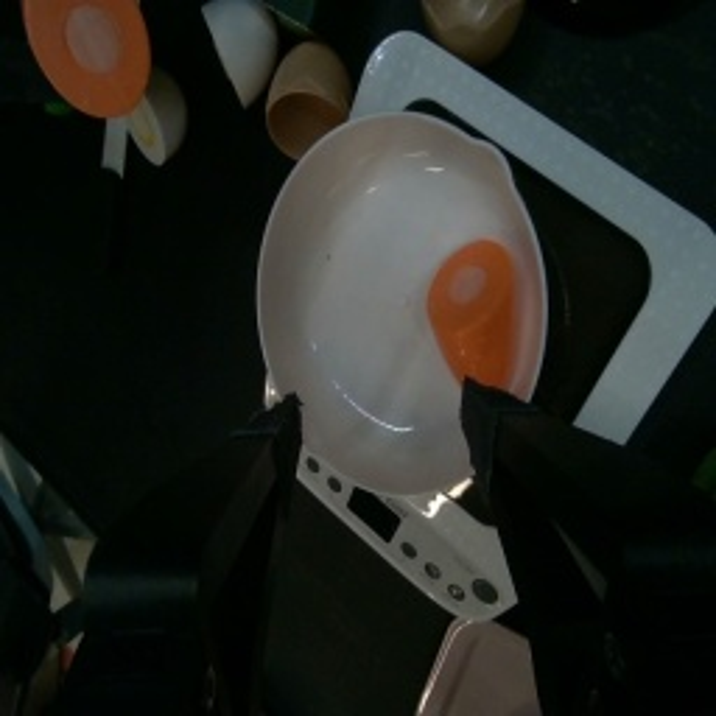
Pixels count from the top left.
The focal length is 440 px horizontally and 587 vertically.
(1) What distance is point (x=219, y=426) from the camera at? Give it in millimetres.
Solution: I'd say 290 millimetres.
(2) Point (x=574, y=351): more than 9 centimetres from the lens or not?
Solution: yes
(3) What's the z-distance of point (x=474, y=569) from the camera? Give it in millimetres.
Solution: 222 millimetres.
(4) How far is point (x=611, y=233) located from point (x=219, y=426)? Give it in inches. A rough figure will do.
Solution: They're about 9 inches apart.
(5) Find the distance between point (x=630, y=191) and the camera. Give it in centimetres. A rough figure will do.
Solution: Estimated at 17 centimetres.
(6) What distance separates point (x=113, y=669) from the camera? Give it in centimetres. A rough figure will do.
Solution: Estimated at 7 centimetres.
